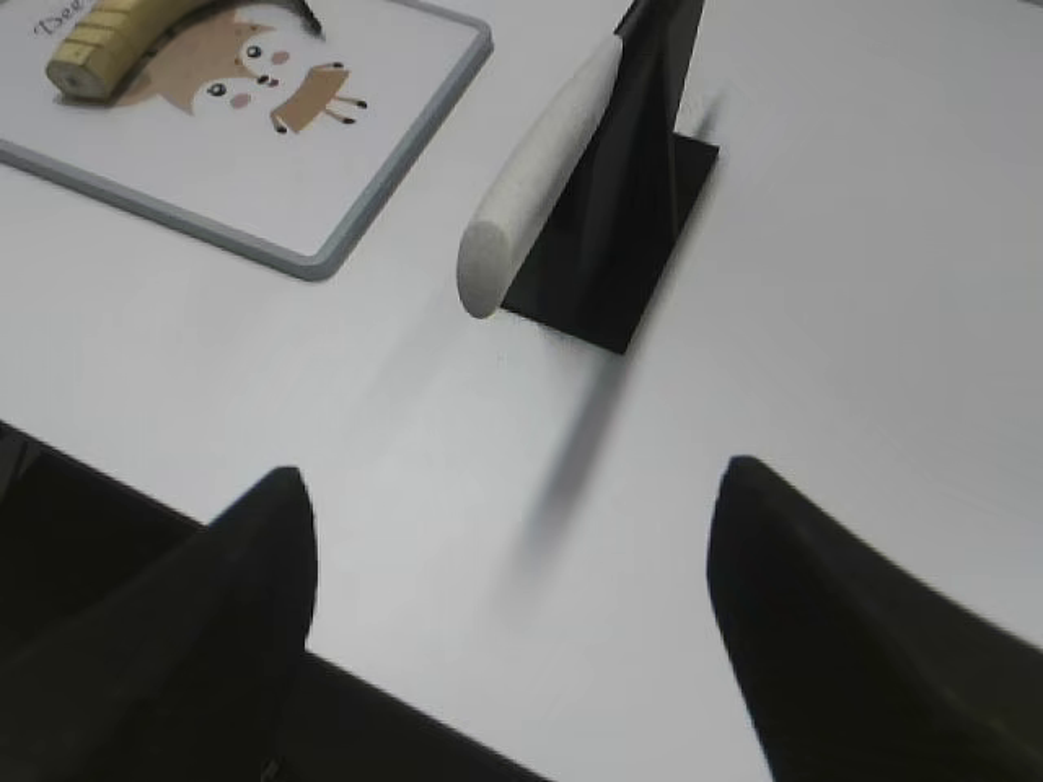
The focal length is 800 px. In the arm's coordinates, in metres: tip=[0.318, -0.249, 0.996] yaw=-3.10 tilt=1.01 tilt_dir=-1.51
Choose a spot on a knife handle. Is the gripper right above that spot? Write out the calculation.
Knife handle: at (538, 171)
Where the gripper would land: (526, 752)
Error right in the image ≈ 0.008 m
Error up in the image ≈ 0.155 m
Image right, in the arm's axes = (cos(yaw), sin(yaw)) = (cos(-3.10), sin(-3.10)) = (-0.999, -0.042)
Image up, in the arm's axes = (-sin(yaw), cos(yaw)) = (0.042, -0.999)
Move = error right · image right + error up · image up = 0.008 · (-0.999, -0.042) + 0.155 · (0.042, -0.999) = (-0.001, -0.155) m
New position = tip + move = (0.318, -0.249) + (-0.001, -0.155) = (0.317, -0.404) m
Length of the move = √((-0.001)² + (-0.155)²) = 0.155 m
Lined up (within 0.02 m)? 0.155 ≥ 0.02, so no
